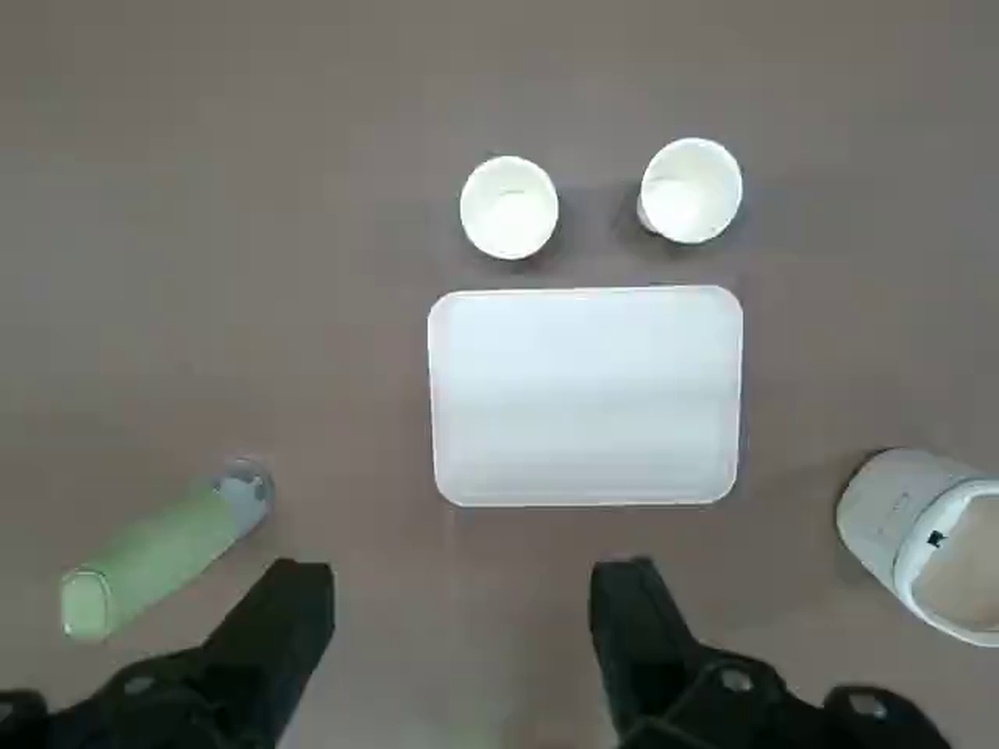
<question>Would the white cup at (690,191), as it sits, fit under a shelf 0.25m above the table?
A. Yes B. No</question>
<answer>A</answer>
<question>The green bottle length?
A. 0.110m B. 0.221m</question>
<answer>B</answer>
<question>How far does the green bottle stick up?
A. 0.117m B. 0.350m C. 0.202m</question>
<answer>C</answer>
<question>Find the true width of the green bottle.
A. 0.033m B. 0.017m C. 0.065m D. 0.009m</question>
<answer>C</answer>
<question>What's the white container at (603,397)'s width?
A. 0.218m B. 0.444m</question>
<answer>A</answer>
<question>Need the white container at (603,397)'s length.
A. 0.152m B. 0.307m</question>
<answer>B</answer>
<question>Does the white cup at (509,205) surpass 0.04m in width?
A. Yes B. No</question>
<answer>A</answer>
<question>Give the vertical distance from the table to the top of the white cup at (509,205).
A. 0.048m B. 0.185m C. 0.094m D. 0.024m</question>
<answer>C</answer>
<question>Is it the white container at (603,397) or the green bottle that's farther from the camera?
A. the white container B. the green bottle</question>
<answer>A</answer>
